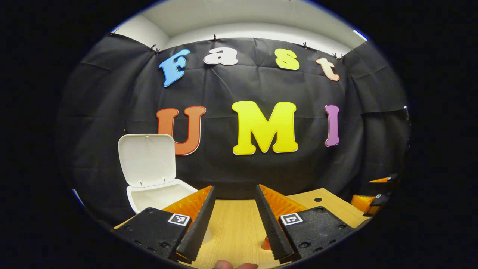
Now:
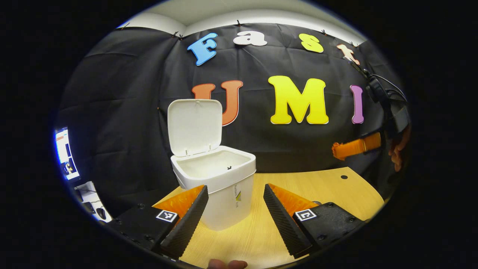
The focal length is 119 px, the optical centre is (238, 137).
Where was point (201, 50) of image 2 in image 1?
[171, 69]
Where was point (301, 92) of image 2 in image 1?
[267, 118]
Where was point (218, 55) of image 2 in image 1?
[186, 75]
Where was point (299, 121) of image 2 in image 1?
[264, 150]
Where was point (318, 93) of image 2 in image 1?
[287, 118]
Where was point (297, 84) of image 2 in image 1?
[264, 109]
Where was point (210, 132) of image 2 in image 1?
[163, 166]
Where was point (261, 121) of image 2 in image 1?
[223, 151]
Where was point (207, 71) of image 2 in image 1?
[173, 94]
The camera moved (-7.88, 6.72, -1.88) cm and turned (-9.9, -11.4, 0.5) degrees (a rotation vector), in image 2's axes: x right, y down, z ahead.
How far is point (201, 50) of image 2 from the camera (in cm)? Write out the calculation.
Same point in image 1: (171, 69)
Lens distortion: too large to triangulate
Depth ≈ 58.6 cm
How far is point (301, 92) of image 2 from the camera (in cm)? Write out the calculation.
Same point in image 1: (267, 118)
Lens distortion: too large to triangulate
Depth ≈ 52.3 cm
